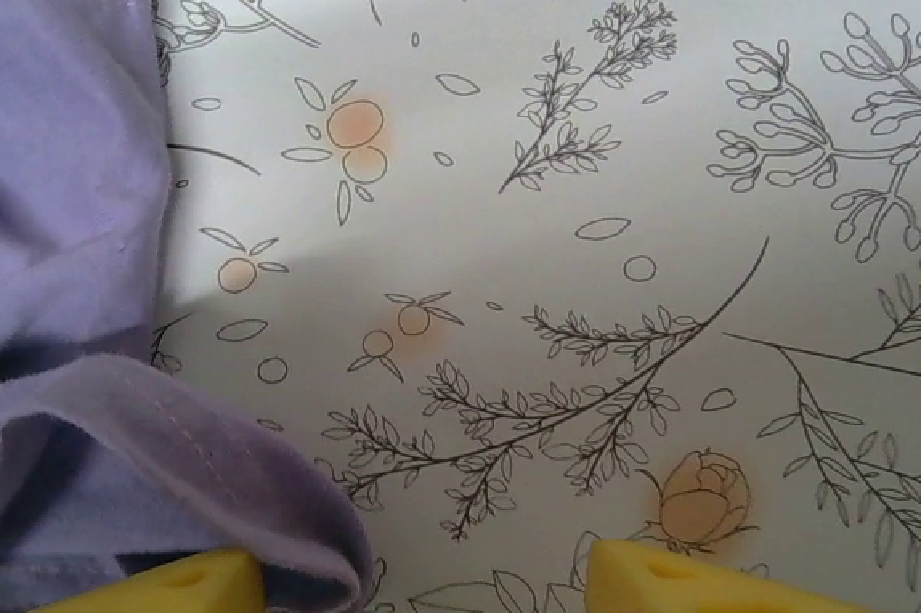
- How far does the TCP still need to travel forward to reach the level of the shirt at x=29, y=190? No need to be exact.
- 7 centimeters ahead.
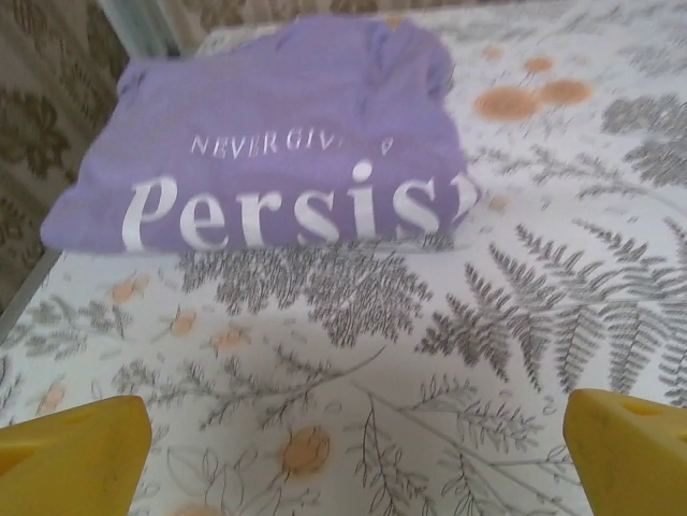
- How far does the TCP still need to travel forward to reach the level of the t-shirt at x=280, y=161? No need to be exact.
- 15 centimeters ahead.
